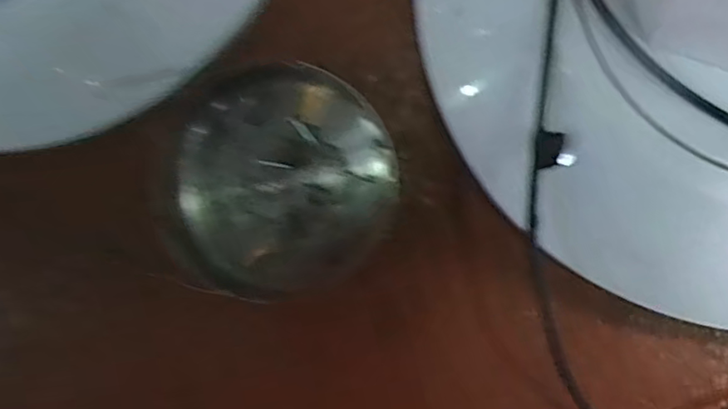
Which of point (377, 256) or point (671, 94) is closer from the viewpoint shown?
point (671, 94)

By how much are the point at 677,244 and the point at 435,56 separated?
0.145m

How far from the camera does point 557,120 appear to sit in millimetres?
278

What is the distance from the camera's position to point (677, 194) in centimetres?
27.4

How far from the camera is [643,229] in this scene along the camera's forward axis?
0.921 ft

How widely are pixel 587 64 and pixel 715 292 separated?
12.5 cm

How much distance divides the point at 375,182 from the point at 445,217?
0.041 meters

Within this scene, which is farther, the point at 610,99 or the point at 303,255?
the point at 303,255

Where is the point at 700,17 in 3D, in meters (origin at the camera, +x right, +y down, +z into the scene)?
(0.146, -0.081, 0.267)

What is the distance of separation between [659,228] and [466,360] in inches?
4.53

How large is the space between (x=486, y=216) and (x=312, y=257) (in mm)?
95

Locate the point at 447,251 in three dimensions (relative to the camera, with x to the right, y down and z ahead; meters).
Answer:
(0.044, 0.025, 0.327)

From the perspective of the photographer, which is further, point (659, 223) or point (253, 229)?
point (253, 229)

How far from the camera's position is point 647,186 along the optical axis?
27.5 centimetres

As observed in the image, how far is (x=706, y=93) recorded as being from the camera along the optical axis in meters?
0.266

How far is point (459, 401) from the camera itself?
322 millimetres

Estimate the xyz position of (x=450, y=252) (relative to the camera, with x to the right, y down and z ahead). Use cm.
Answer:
(4.6, 2.5, 32.7)

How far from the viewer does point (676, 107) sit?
0.882 ft

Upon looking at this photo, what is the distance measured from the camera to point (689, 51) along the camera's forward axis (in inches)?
10.55

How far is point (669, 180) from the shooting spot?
27.3 centimetres

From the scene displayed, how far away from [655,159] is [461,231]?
0.100 meters
